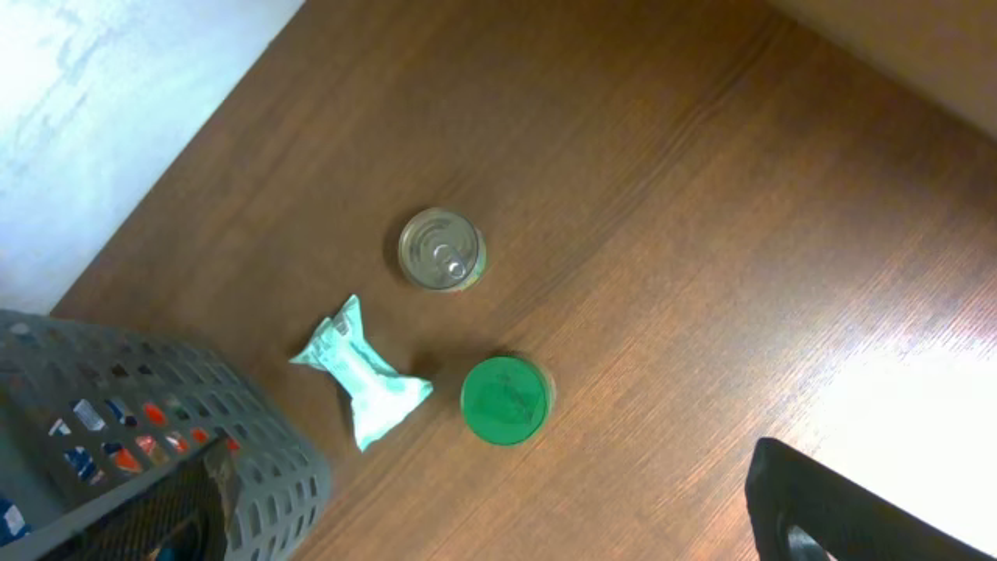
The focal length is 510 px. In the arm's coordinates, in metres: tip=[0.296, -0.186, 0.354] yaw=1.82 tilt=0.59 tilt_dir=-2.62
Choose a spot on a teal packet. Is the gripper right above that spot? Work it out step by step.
Teal packet: at (385, 391)
Spot straight below the gripper: (570, 373)
Gap right in the image ≈ -0.158 m
Gap up in the image ≈ -0.016 m
Image right, in the arm's axes = (cos(yaw), sin(yaw)) = (cos(1.82), sin(1.82)) = (-0.247, 0.969)
Image up, in the arm's axes = (-sin(yaw), cos(yaw)) = (-0.969, -0.247)
Move = gap right × image right + gap up × image up = -0.158 × (-0.247, 0.969) + (-0.016) × (-0.969, -0.247) = (0.055, -0.149) m
New position = tip + move = (0.296, -0.186) + (0.055, -0.149) = (0.351, -0.335) m
Distance to move = √(0.055² + (-0.149)²) = 0.159 m
Lined up (within 0.02 m)? 0.159 ≥ 0.02, so no
